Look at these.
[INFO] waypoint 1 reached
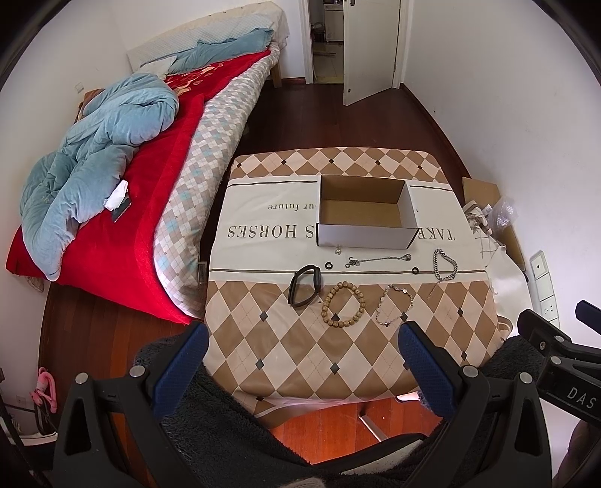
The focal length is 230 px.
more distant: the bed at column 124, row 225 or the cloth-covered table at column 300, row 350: the bed
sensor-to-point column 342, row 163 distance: 0.55 m
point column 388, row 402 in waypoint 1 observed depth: 0.64 m
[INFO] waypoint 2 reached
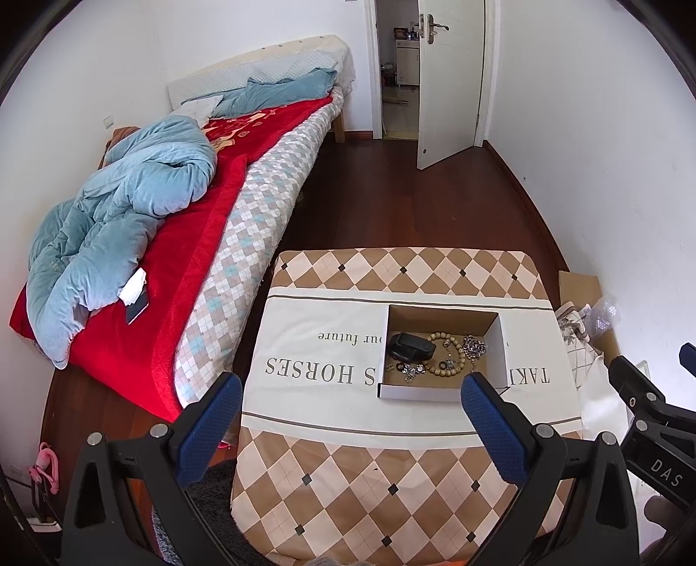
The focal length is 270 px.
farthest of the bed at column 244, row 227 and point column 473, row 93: point column 473, row 93
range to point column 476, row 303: 0.46 m
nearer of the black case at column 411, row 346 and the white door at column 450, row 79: the black case
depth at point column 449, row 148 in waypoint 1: 1.19 m
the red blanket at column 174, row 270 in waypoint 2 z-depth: 0.50 m
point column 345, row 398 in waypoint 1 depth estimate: 0.31 m
